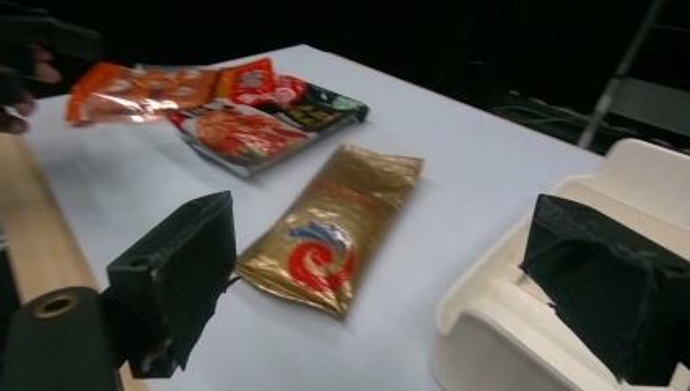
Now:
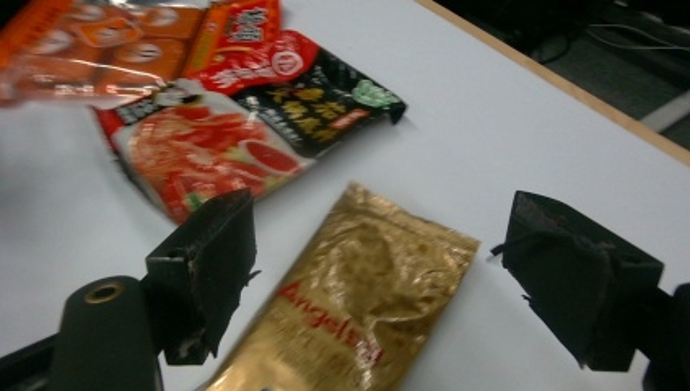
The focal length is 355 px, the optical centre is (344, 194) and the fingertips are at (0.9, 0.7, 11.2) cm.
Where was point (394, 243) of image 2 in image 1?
[373, 165]
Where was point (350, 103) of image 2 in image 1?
[332, 110]
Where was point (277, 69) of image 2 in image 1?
[278, 97]
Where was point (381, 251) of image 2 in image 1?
[366, 168]
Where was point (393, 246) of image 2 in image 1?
[373, 166]
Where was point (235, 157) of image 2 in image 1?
[266, 130]
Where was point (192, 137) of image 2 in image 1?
[236, 121]
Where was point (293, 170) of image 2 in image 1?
[304, 137]
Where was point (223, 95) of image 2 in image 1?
[248, 106]
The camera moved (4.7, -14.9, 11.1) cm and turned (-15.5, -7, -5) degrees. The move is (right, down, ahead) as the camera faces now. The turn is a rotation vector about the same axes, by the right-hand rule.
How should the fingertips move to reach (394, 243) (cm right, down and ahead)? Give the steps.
In image 1: (373, 165)
Lens distortion: small
Without the rotation = (373, 165) rotated by (15.5, 7, 5) degrees = (428, 67)
Disparity in y = 67 − 243 = -176 px
Pixels from centre = 67 − 194 = -127 px
Depth = (focal length × move down − pixels from centre × move ahead) / disparity = (355 × (-14.9) − (-127) × 11.1) / (-176) = (-5289.5 − (-1409.7)) / (-176) = -3879.8 / (-176) = 22.0 cm
Right of the camera = (x − centre x) × depth / focal length = (394 − 344) × 22.0 / 355 = 3.1 cm
Down from the camera = (y − centre y) × depth / focal length = (243 − 194) × 22.0 / 355 = 3.0 cm
Offset = (right, down, depth) − fingertips = (3.1, 3.0, 22.0) − (0.9, 0.7, 11.2) = (2.2, 2.3, 10.8) cm
Between the fingers? no
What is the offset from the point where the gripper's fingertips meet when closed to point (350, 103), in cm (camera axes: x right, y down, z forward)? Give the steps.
In image 1: (332, 110)
Lens distortion: small
Without the rotation = (332, 110) rotated by (15.5, 7, 5) degrees = (390, -1)
Disparity in y = -1 − 103 = -104 px
Pixels from centre = -1 − 194 = -195 px
Depth = (focal length × move down − pixels from centre × move ahead) / disparity = (355 × (-14.9) − (-195) × 11.1) / (-104) = (-5289.5 − (-2164.5)) / (-104) = -3125 / (-104) = 30.0 cm
Right of the camera = (x − centre x) × depth / focal length = (350 − 344) × 30.0 / 355 = 0.5 cm
Down from the camera = (y − centre y) × depth / focal length = (103 − 194) × 30.0 / 355 = -7.7 cm
Offset = (right, down, depth) − fingertips = (0.5, -7.7, 30.0) − (0.9, 0.7, 11.2) = (-0.4, -8.4, 18.8) cm
Between the fingers? no
